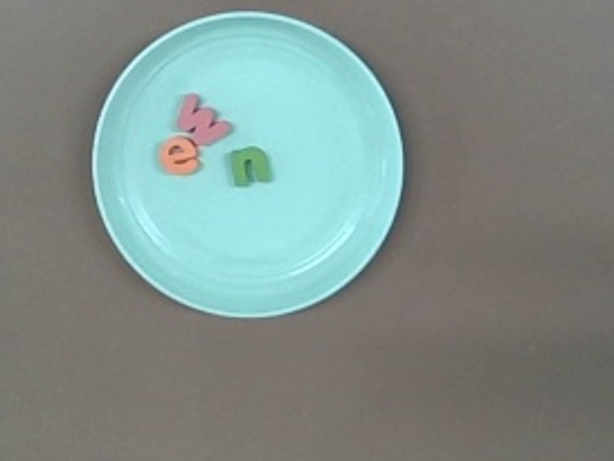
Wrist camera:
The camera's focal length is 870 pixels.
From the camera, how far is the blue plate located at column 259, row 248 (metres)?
0.587 m
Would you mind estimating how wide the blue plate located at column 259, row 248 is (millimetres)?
197 mm
